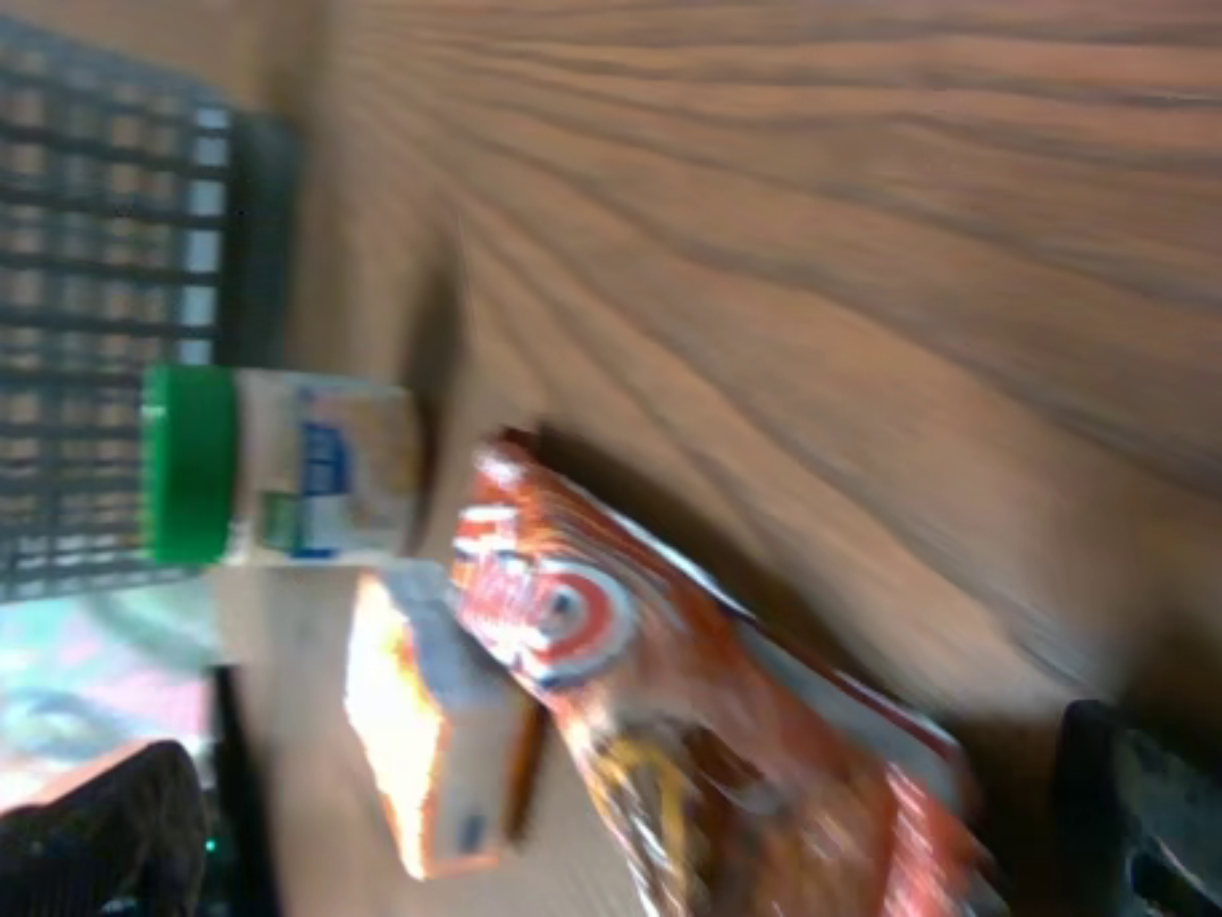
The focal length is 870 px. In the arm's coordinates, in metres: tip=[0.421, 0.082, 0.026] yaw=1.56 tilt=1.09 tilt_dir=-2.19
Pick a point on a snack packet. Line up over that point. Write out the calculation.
Snack packet: pixel (778, 786)
Going straight down, the gripper lands at: (838, 763)
Error right in the picture ≈ -0.008 m
Error up in the picture ≈ -0.004 m
Picture right, in the arm's axes = (cos(yaw), sin(yaw)) = (cos(1.56), sin(1.56)) = (0.011, 1.000)
Picture up, in the arm's axes = (-sin(yaw), cos(yaw)) = (-1.000, 0.011)
Move = error right × picture right + error up × picture up = -0.008 × (0.011, 1.000) + (-0.004) × (-1.000, 0.011) = (0.004, -0.008) m
New position = tip + move = (0.421, 0.082) + (0.004, -0.008) = (0.425, 0.074) m
Distance to move = √(0.004² + (-0.008)²) = 0.009 m
Lined up before the move (within 0.02 m)? 0.009 < 0.02, so yes
